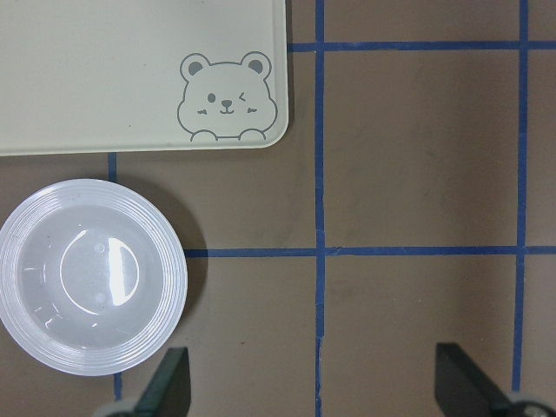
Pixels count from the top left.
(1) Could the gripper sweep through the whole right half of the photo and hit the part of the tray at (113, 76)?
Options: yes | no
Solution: no
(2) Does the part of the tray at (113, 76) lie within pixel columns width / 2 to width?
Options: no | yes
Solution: no
